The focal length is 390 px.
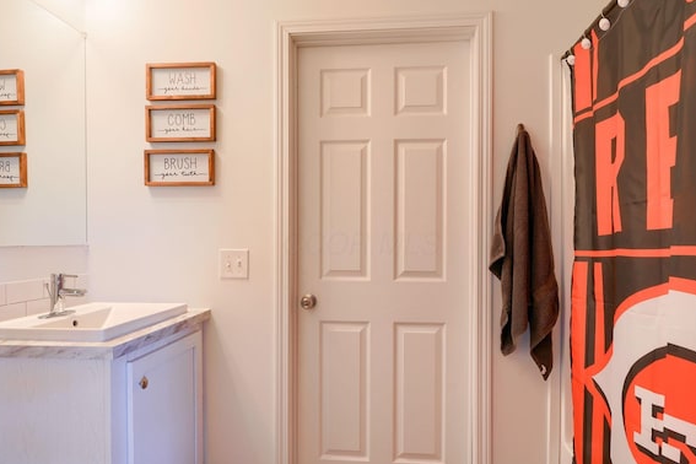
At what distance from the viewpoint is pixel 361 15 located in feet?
5.07

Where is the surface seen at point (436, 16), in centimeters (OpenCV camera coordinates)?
(34, -82, 150)

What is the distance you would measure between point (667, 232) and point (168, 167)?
168 cm

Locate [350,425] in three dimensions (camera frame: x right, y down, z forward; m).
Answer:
(0.01, 0.80, 1.60)

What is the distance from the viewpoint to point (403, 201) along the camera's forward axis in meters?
1.59

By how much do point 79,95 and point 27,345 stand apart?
106 centimetres

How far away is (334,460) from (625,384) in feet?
3.77

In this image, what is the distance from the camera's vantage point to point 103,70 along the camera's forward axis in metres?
1.69

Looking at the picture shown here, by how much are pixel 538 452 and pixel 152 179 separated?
1.88 m

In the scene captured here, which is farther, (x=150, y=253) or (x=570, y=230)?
(x=150, y=253)

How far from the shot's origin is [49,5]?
1.59 metres

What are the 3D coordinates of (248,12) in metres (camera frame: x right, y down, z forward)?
(-0.40, -0.88, 1.61)

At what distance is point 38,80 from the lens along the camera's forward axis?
156 centimetres

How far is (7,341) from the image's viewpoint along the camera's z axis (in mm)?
1170

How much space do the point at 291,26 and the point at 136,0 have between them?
0.67 m

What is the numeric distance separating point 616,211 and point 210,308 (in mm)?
1476

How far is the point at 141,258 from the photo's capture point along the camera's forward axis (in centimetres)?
168

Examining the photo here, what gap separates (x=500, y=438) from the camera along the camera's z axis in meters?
1.46

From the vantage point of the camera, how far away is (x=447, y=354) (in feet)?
5.11
